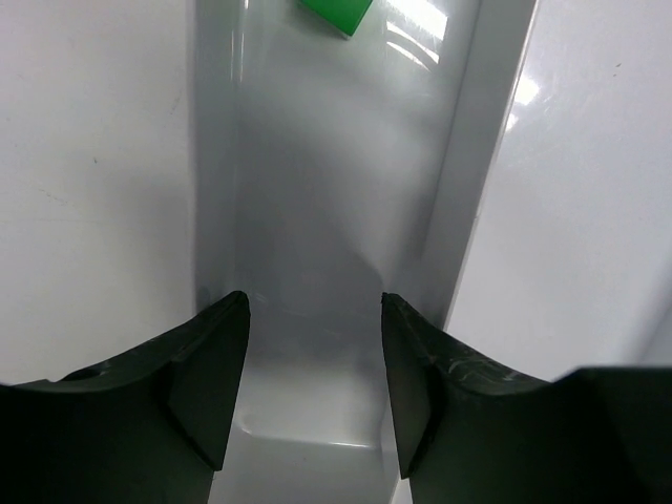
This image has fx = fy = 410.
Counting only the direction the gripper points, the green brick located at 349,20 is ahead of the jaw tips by 2.6cm.
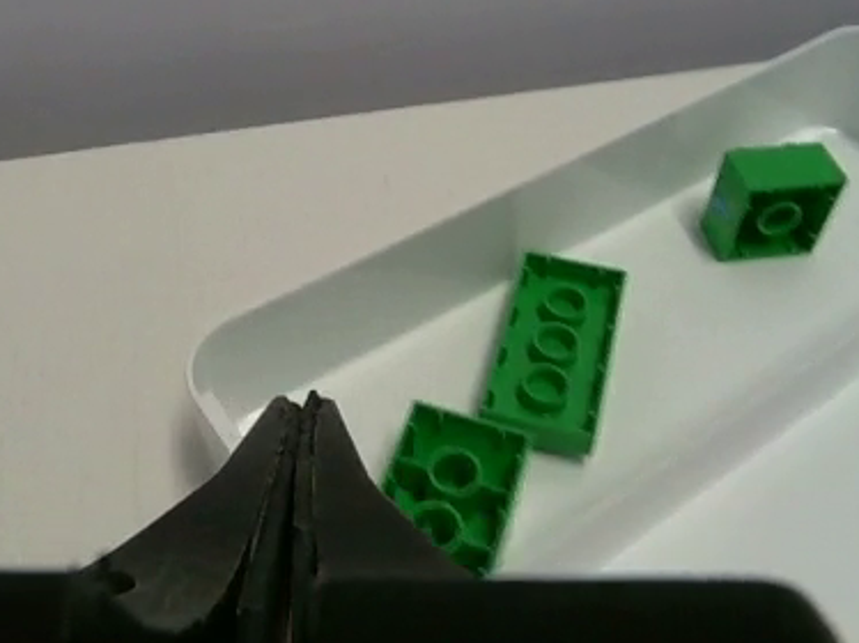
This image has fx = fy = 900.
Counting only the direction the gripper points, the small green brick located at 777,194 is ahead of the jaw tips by 12.1cm.
